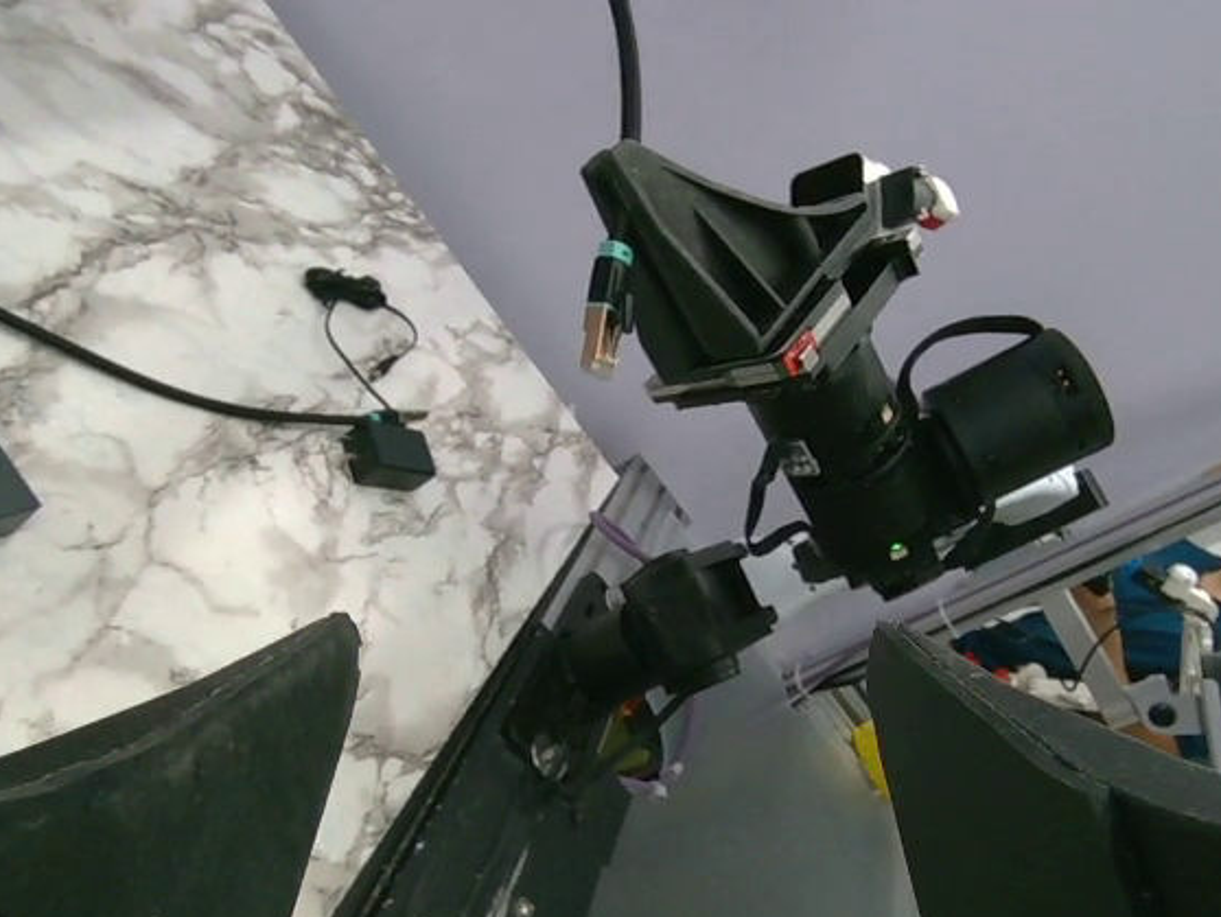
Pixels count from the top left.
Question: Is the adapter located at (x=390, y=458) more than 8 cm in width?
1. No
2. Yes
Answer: 1

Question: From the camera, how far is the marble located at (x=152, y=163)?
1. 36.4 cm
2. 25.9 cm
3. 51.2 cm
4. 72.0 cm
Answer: 3

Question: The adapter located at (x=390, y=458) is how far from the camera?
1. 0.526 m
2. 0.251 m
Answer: 1

